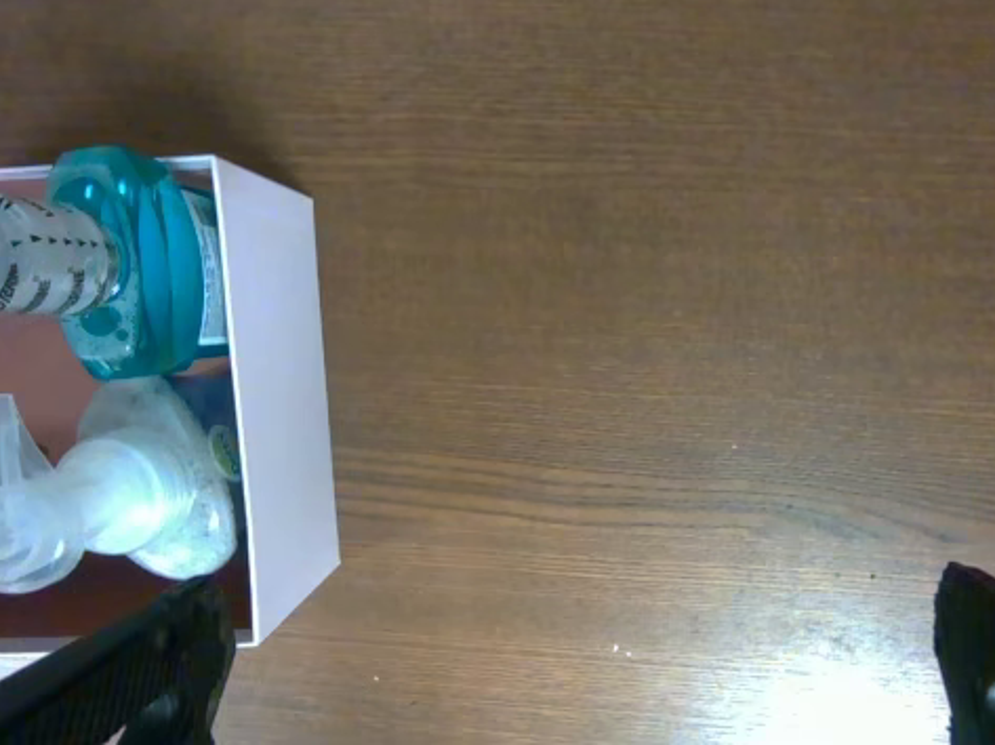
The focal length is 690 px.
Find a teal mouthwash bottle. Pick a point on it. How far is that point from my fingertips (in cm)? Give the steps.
Where the fingertips would meet: at (556, 615), depth: about 9.5 cm
Teal mouthwash bottle: at (97, 259), depth: about 20.0 cm
Ahead = object depth - fingertip depth = 20.0 - 9.5 = 10.5 cm
Right of the fingertips: about -13.6 cm
Down from the fingertips: about -6.6 cm
Total distance = sqrt(ahead^2 + right^2 + down^2) = sqrt(10.5^2 + (-13.6)^2 + (-6.6)^2) = 18.4 cm
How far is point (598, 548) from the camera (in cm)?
35.3
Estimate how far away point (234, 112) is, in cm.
34.4
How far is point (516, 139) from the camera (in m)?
0.340
